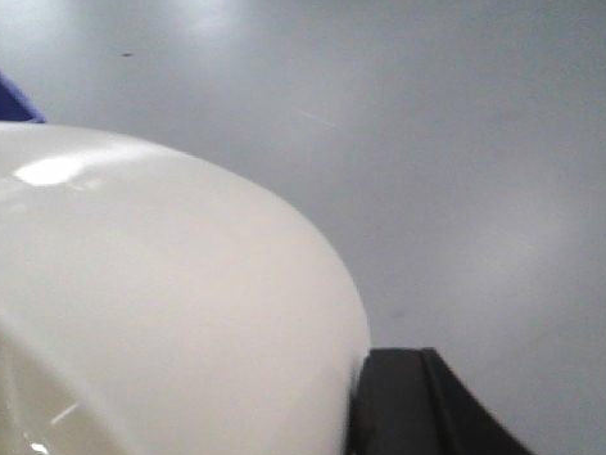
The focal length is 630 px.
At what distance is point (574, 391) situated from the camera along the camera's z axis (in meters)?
1.159

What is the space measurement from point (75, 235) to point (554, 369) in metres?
1.243

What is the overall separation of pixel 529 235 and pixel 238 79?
118.2 centimetres

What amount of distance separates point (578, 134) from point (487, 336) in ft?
2.448

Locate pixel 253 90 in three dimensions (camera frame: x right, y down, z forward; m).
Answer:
(-0.168, -0.466, 2.169)

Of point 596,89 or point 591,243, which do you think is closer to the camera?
point 591,243

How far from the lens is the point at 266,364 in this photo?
0.100 metres

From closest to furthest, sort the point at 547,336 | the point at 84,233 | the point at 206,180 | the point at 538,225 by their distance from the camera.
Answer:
the point at 84,233 < the point at 206,180 < the point at 547,336 < the point at 538,225

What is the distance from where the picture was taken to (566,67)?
1.956 m

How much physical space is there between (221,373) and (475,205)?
159.2 centimetres

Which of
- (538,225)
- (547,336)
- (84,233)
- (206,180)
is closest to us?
(84,233)

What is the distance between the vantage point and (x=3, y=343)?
0.529ft

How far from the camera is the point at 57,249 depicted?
0.294ft

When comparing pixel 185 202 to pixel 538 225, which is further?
pixel 538 225

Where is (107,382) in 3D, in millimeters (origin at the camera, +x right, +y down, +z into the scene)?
(-24, 19, 81)

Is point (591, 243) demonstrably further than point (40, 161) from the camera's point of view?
Yes

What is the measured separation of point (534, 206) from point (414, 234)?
31.7cm

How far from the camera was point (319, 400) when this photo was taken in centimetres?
10.6

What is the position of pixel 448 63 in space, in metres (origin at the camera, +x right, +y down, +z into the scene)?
(0.483, -0.545, 2.092)

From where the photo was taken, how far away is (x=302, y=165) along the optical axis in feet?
6.060

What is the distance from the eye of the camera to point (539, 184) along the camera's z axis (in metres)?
1.637

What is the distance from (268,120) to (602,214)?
1045 mm

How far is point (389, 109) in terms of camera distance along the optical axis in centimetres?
198.0
